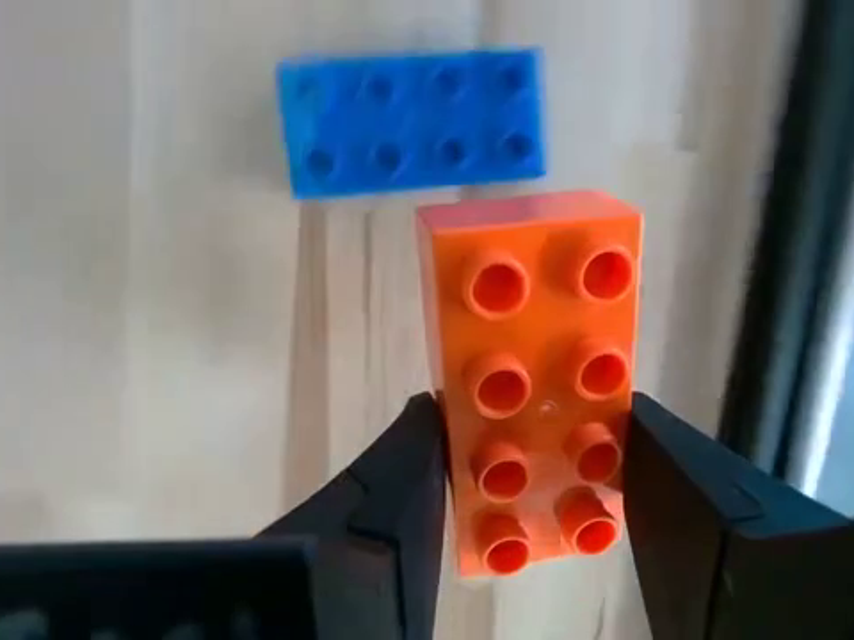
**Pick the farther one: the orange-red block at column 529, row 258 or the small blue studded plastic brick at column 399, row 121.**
Farther: the small blue studded plastic brick

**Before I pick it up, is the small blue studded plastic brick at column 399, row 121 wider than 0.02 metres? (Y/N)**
Y

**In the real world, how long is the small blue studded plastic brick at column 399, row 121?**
6.3 centimetres, roughly.

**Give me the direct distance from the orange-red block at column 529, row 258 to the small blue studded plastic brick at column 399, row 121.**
It's about 7.8 centimetres.

